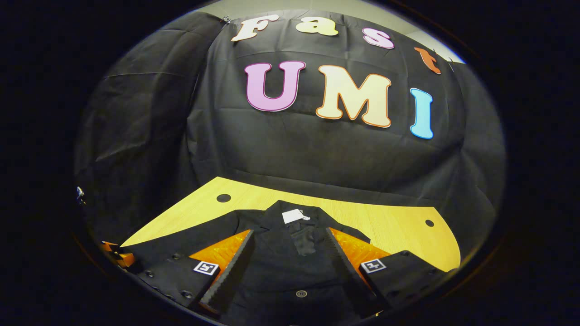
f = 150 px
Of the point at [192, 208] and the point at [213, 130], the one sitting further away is the point at [213, 130].
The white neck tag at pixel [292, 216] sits 44.0 centimeters from the camera.
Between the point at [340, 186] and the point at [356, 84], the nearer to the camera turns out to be the point at [356, 84].
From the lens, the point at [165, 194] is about 65.0 centimeters away.
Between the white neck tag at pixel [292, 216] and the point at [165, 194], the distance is 76.1 centimeters.
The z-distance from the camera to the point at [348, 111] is 55.5 centimeters.
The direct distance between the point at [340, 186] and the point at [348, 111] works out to 41.6 centimeters.
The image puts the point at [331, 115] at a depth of 58.3 centimeters.
